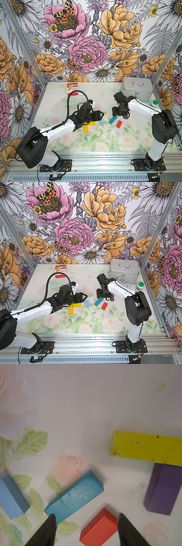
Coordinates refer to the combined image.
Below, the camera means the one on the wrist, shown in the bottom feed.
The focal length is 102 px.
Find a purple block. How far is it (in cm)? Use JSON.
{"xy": [164, 488], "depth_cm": 12.6}
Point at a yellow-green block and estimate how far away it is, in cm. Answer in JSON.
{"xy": [153, 448], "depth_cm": 11.7}
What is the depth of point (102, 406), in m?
0.13
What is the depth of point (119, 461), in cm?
13.8
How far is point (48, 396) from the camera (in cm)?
13.1
